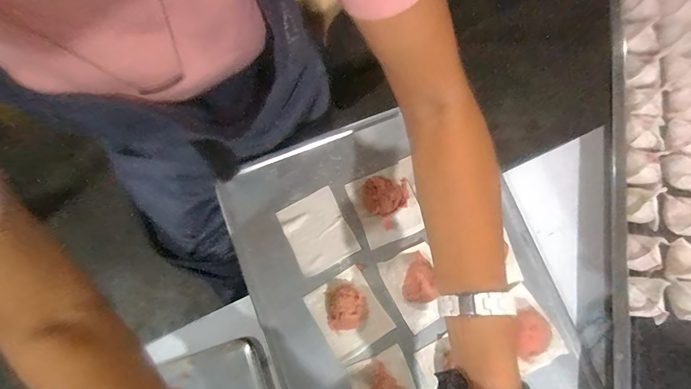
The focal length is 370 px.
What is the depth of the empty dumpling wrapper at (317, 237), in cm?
45.0
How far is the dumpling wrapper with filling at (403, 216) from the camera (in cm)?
44.1
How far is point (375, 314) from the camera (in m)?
0.403
